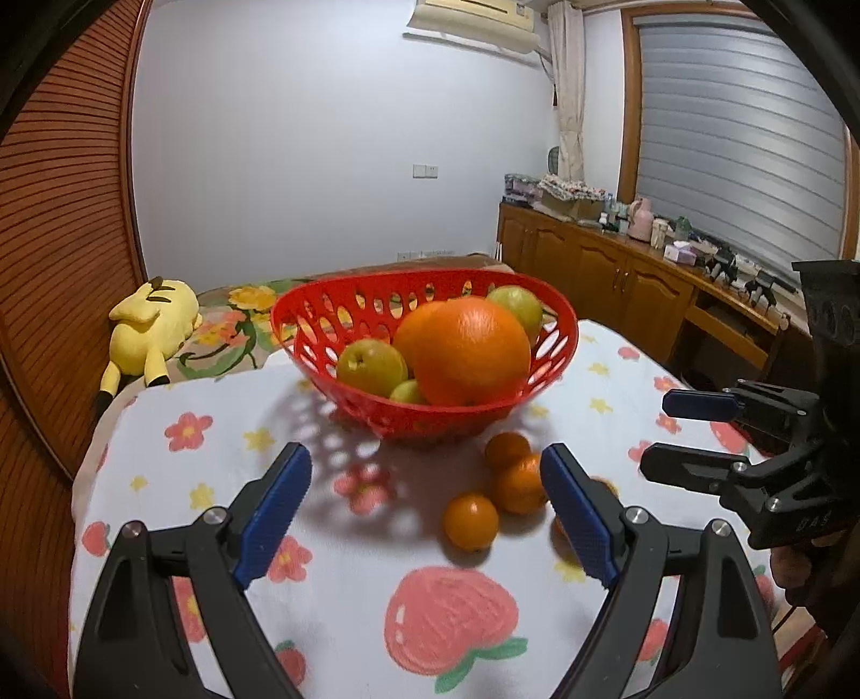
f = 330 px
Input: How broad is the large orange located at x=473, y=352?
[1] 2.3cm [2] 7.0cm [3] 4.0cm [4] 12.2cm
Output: [2]
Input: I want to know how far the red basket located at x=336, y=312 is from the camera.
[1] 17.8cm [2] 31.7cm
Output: [2]
